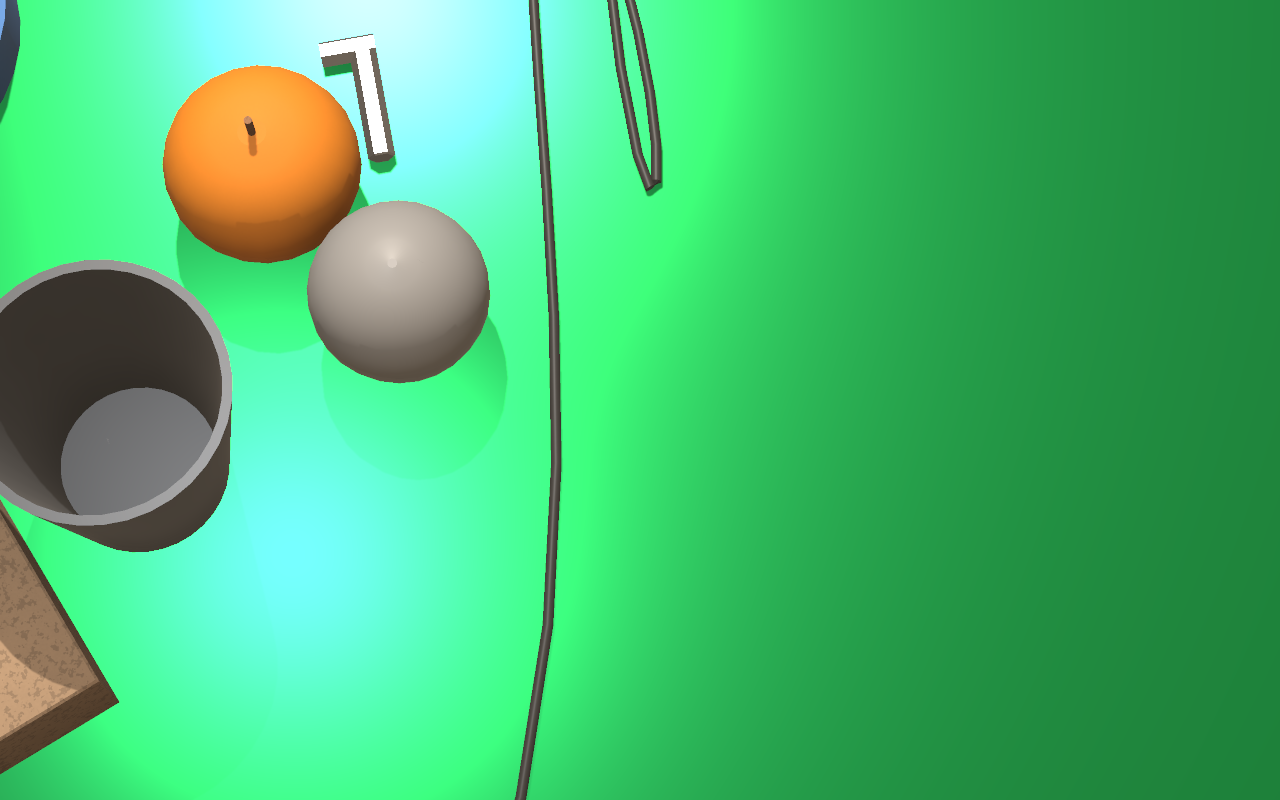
Q1. i need the depth for the surface at x=239, y=352
A1. 92.1 centimeters

Q2. What distance separates the cup @ x=113, y=404 from the camera?
A2. 91.2 centimeters

Q3. Estimate the camera's range to the surface at x=379, y=361.
A3. 88.0 centimeters

Q4. Find the real distance, not the image one, between the cup @ x=113, y=404 and the surface at x=401, y=59.
A4. 14.8 centimeters

Q5. Is the hex key @ x=365, y=90 nearer than 200 centimeters to the camera or not? Write 1 for yes and 0 for no.
A5. 1

Q6. Give me the range from the camera to the ball @ x=398, y=291.
A6. 86.9 centimeters

Q7. How far is the ball @ x=398, y=291 located from the hex key @ x=365, y=90?
A7. 9.8 centimeters

Q8. What's the depth of the surface at x=873, y=437 in this frame?
A8. 91.6 centimeters

